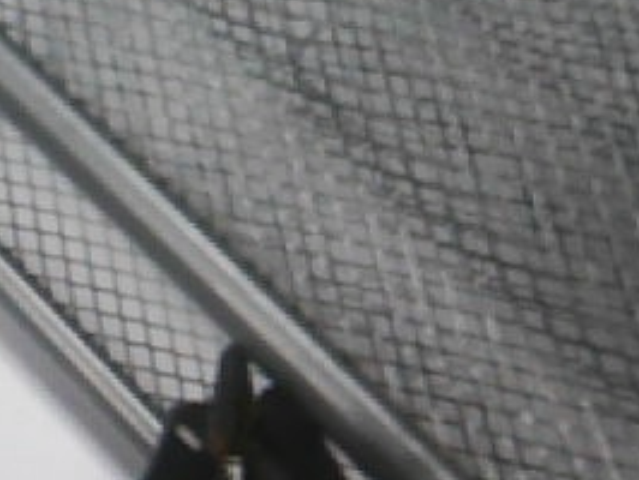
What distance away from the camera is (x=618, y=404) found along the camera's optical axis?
0.216 metres

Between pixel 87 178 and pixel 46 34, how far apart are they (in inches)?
4.66

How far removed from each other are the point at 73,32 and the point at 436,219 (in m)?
0.079

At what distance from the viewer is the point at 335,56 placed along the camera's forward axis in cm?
23.0

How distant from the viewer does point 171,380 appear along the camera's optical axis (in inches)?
8.18

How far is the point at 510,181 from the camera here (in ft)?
0.740

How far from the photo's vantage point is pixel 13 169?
0.216m

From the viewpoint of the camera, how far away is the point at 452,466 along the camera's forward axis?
116 millimetres

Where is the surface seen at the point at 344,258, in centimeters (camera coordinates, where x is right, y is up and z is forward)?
(0.5, -0.3, 21.8)

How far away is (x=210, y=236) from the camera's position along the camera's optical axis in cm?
11.7

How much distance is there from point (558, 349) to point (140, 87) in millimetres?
91

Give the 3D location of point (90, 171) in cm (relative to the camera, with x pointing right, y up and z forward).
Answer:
(-2.3, 0.7, 11.5)

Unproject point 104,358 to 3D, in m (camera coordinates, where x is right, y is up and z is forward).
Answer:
(-0.030, -0.017, 0.165)

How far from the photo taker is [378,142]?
225 mm

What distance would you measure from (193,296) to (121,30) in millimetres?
123

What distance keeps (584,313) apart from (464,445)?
0.033m

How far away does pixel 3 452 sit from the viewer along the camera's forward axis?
0.200 metres
